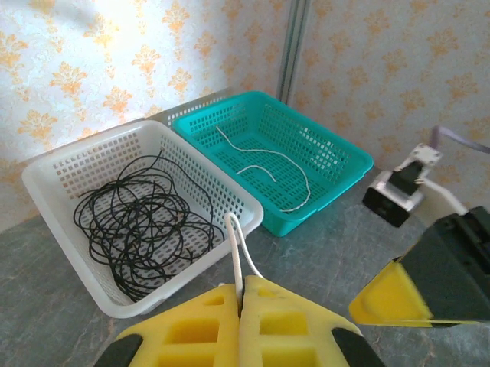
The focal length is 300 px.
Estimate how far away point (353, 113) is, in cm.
78.9
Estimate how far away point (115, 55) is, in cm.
52.5
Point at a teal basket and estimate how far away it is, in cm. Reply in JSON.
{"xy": [254, 120], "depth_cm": 77.1}
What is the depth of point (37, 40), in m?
0.435
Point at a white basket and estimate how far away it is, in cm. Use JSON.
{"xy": [79, 167], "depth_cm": 56.4}
